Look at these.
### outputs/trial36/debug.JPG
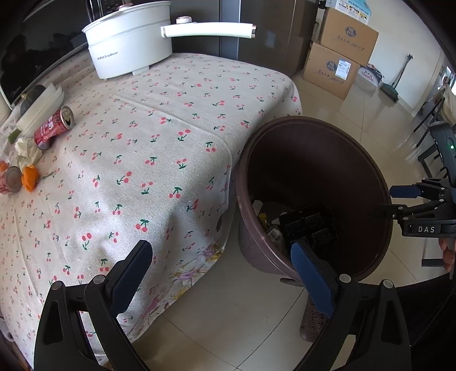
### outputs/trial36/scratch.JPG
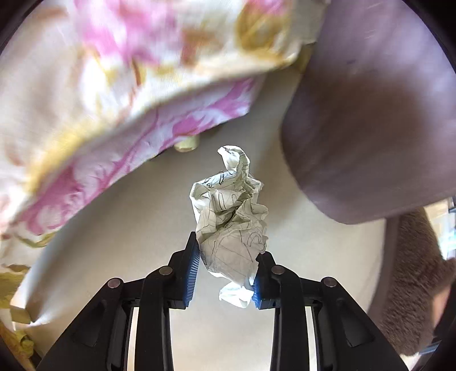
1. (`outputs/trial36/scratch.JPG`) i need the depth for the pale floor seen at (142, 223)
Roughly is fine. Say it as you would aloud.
One hundred fifty-six millimetres.
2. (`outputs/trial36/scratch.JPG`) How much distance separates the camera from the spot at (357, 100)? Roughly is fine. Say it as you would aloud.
Seventy-seven millimetres.
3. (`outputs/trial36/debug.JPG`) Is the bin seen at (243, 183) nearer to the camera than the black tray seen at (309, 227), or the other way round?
The bin.
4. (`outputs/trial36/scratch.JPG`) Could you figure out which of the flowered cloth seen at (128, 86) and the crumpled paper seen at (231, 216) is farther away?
The crumpled paper.
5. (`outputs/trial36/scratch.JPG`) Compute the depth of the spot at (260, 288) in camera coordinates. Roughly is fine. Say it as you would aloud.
Sixty-seven millimetres.
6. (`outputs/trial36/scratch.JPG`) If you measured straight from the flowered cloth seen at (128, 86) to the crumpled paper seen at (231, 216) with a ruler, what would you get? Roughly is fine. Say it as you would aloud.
Ninety-three millimetres.
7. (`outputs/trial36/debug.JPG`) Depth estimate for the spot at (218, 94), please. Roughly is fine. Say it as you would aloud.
Two hundred thirty-four millimetres.
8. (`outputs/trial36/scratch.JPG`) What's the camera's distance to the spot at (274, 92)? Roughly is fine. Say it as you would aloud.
Two hundred thirty-six millimetres.
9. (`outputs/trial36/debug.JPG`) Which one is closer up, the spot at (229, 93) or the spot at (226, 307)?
The spot at (229, 93).
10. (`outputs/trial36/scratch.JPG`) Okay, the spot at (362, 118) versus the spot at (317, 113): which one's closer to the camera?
The spot at (362, 118).
